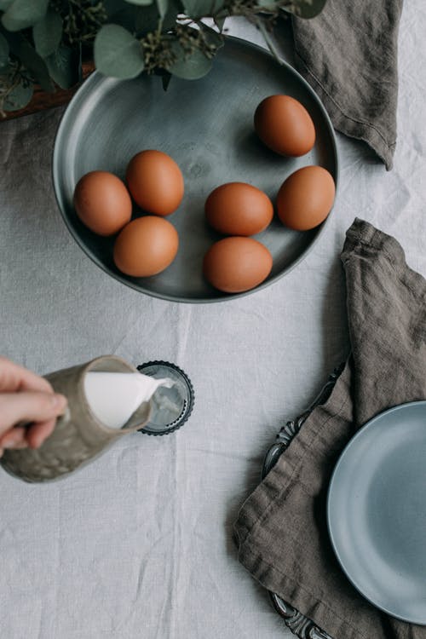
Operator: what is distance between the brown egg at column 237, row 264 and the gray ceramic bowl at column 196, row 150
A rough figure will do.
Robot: 12 centimetres
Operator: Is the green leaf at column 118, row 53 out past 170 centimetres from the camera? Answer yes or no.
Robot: no
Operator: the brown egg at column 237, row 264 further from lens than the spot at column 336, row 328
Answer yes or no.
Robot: no
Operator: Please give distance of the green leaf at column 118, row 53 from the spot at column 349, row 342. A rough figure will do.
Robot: 36 centimetres
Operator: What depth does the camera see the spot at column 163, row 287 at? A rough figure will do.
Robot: 82 centimetres
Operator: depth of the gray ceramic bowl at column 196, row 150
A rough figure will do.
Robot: 84 centimetres
